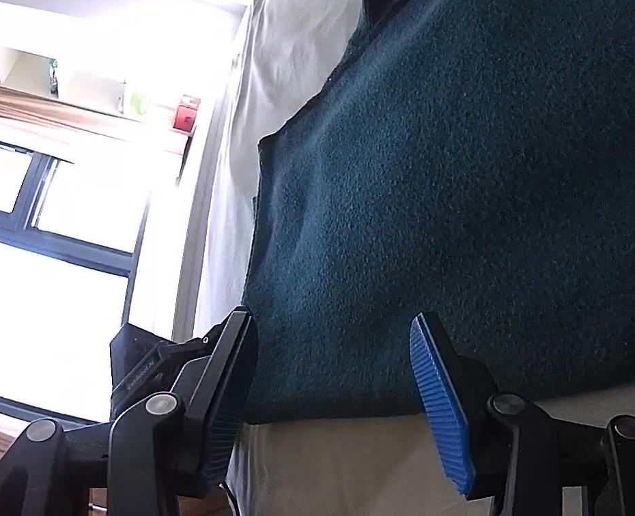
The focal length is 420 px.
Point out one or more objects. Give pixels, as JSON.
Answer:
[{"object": "bright window", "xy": [2, 267]}]

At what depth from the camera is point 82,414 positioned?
75.15 inches

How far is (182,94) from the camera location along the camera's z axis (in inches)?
86.12

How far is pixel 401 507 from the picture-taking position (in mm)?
162

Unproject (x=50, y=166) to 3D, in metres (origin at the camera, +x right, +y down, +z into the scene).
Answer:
(-1.702, -0.539, 2.285)

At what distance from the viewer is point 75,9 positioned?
5.006 feet

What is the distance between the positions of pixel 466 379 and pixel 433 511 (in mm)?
93

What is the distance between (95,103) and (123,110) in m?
0.237

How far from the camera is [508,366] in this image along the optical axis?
0.122 m

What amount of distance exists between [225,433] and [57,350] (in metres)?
2.405

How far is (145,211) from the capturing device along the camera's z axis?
97.43 inches

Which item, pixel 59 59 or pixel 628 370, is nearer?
pixel 628 370

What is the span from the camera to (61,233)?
2234 mm

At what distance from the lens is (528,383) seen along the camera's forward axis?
0.373 feet

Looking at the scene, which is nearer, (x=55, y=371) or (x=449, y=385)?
(x=449, y=385)

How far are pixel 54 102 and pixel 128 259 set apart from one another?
107.5 centimetres

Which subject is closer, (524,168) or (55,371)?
(524,168)

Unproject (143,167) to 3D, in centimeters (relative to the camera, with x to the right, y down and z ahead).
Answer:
(-107.9, -53.9, 243.4)
